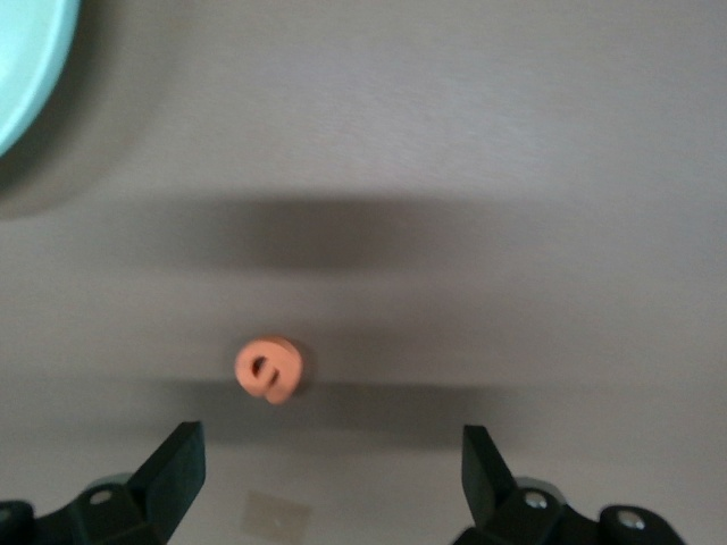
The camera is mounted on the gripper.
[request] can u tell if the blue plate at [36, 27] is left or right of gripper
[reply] left
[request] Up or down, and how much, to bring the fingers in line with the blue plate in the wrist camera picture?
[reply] up 15 cm
